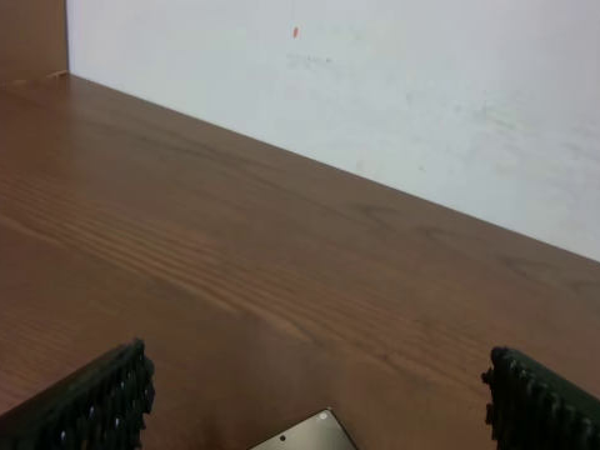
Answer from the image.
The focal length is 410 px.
[request] What's the camera's distance to point <518, 230>?
[reply] Roughly 0.594 m from the viewpoint.
[request] Between point <485, 38> and point <458, 323>, how far is it?
[reply] Straight line: 0.361 m.
[request] So how far away from us is point <578, 235> in this picture?
[reply] The camera is 0.573 m from point <578, 235>.
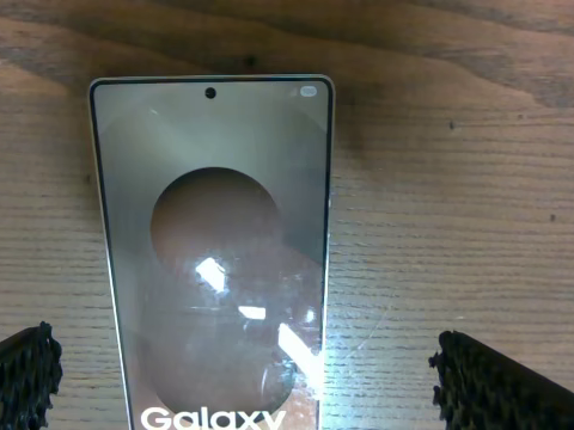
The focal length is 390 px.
[request] What's the camera's distance to point <185, 133>?
[reply] Roughly 0.125 m from the viewpoint.
[request] Between point <57, 253> and point <61, 332>, how far is it?
[reply] Straight line: 0.033 m.
[request] So how far away from us is point <61, 332> in this picture?
[reply] The camera is 0.145 m from point <61, 332>.
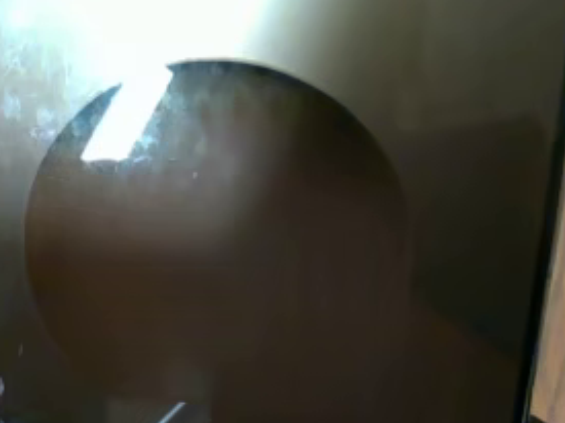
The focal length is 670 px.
[request] What's the camera's distance to point <118, 292>?
[reply] Roughly 0.083 m from the viewpoint.
[request] Between point <124, 70> and point <120, 321>, how far is it?
[reply] Straight line: 0.031 m.
[request] So how far away from us is point <120, 321> in this picture?
[reply] The camera is 0.083 m from point <120, 321>.
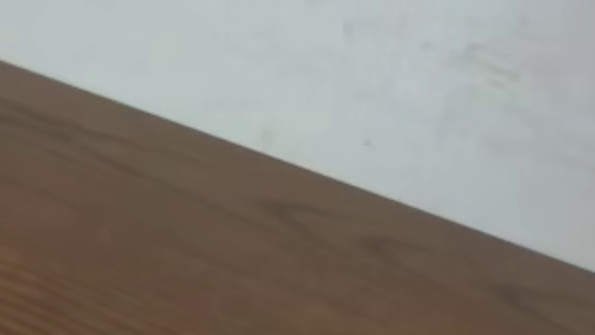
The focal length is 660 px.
[request] What's the camera's distance to point <422, 271>?
[reply] Roughly 0.525 m from the viewpoint.
[request] Between point <109, 333> and point <422, 271>, how far is it?
[reply] Straight line: 0.270 m.
[request] So how far away from us is point <109, 333> in this picture?
[reply] The camera is 0.343 m from point <109, 333>.
